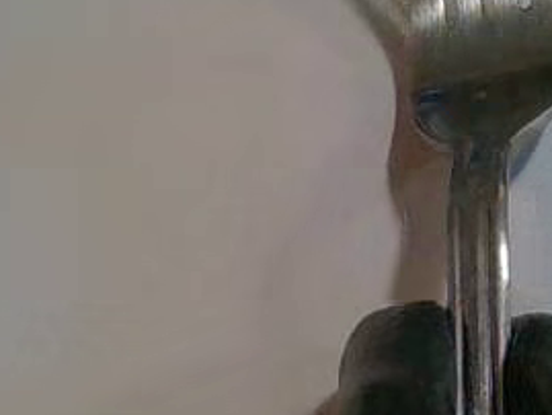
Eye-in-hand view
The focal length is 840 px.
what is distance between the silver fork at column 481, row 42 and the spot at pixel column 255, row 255 Roughly 45 millimeters
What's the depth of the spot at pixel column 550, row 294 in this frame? Roughly 107 millimeters
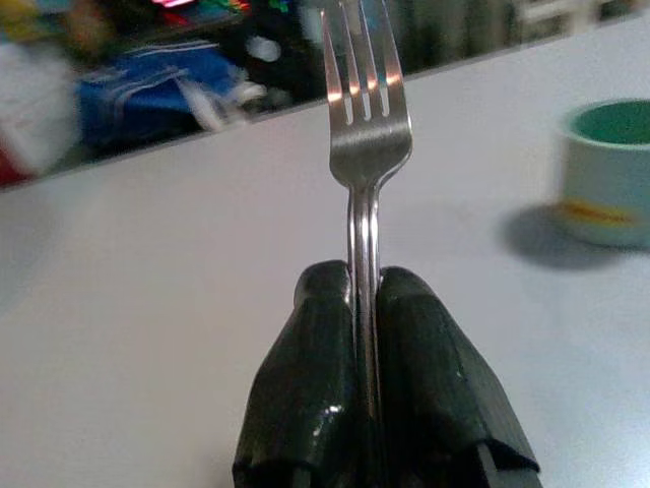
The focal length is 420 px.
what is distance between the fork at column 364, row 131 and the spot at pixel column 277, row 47 Roughly 898 millimeters
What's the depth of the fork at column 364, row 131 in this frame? Roughly 120 millimeters
